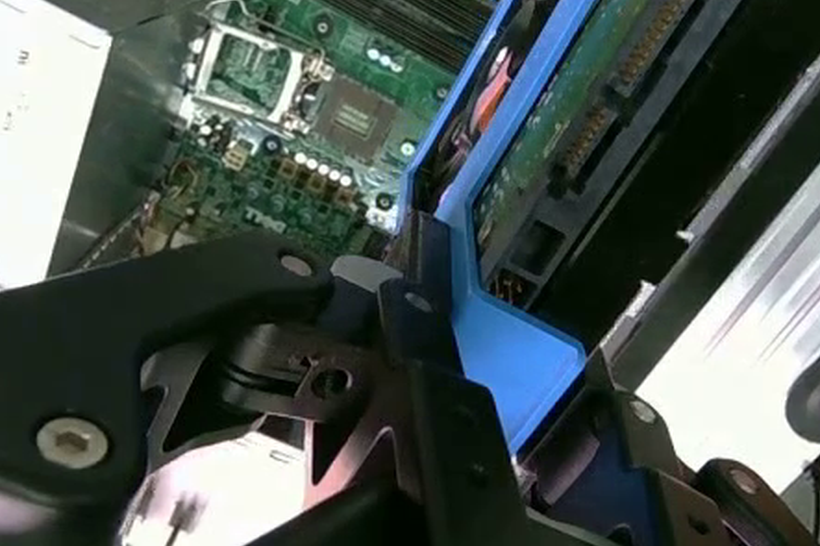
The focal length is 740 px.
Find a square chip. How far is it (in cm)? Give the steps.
Pixel: (356, 119)
Edge pixels: (323, 101), (385, 137)
Size in the image = sqrt((385 - 323)^2 + (137 - 101)^2) = 72 px
Physical size ≈ 4.1 cm
Distance = focal length * physical size / size in the image = 740 * 4.1 / 72 = 42.1 cm
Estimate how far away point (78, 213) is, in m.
0.332
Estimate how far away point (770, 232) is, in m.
0.479
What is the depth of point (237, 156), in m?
0.428
